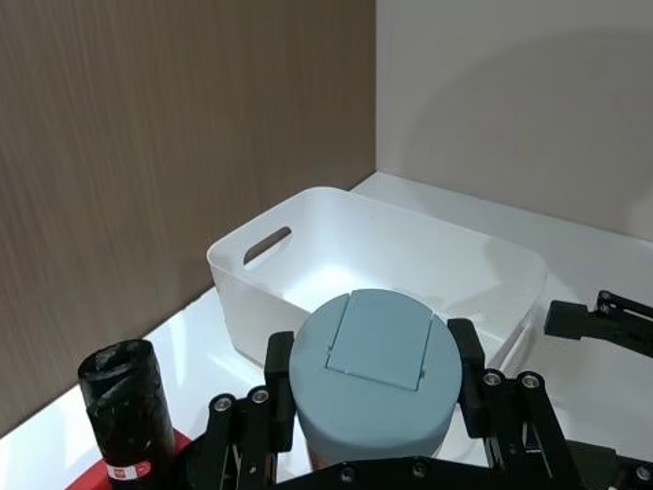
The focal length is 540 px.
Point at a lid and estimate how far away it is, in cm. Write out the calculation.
Pixel: (373, 359)
Edges: (291, 380), (460, 368)
Size in pixels = √((460 − 291)² + (380 − 368)²) = 169 px
Actual size ≈ 5.0 cm
Depth = focal length × actual size / size in pixels = 540 × 5.0 / 169 = 16.0 cm
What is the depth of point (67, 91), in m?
0.46
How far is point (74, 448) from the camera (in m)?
0.47
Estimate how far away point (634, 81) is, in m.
0.66
